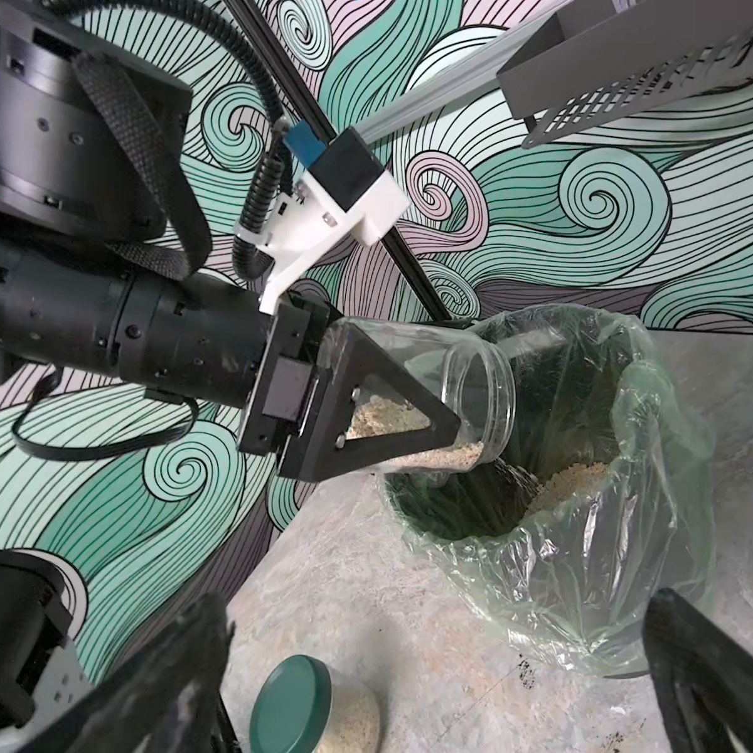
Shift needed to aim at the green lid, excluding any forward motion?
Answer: 0.125 meters to the left and 0.343 meters down
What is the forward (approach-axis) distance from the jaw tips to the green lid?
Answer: About 0.153 meters
